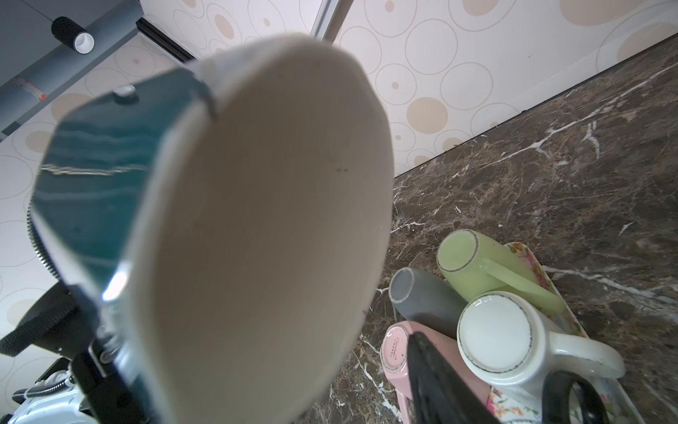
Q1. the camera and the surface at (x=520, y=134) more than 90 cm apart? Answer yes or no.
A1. No

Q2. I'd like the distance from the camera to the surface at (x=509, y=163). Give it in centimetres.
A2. 43.2 cm, roughly.

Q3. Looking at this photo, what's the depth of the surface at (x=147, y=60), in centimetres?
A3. Roughly 74.6 cm from the viewpoint.

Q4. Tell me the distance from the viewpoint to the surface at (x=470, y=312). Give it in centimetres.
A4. Estimated at 25.5 cm.

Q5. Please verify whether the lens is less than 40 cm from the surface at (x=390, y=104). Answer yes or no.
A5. No

